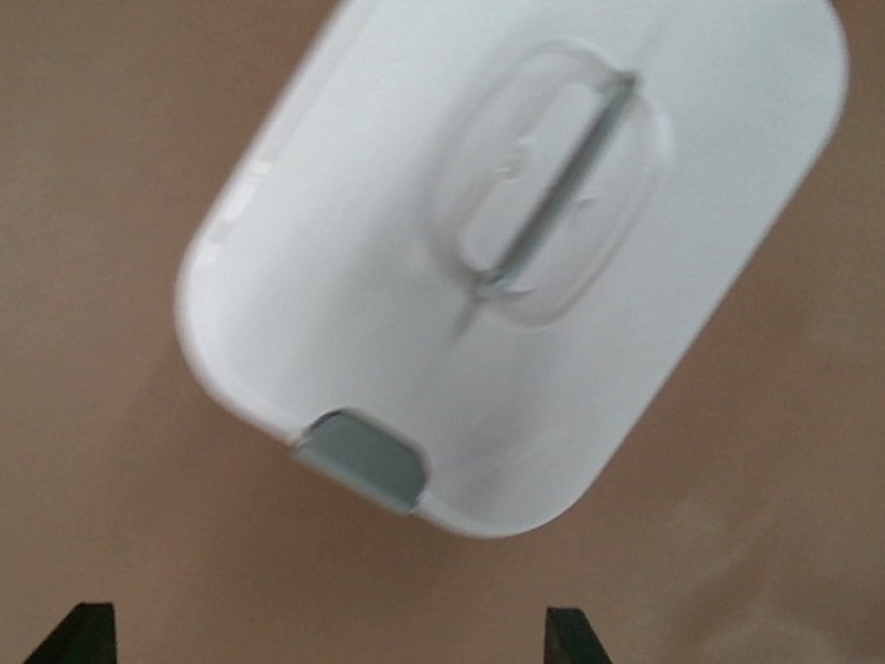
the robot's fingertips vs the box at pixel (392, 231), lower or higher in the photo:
lower
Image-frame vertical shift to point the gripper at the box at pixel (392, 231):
up
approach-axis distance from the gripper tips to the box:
16.9 centimeters
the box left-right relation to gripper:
right
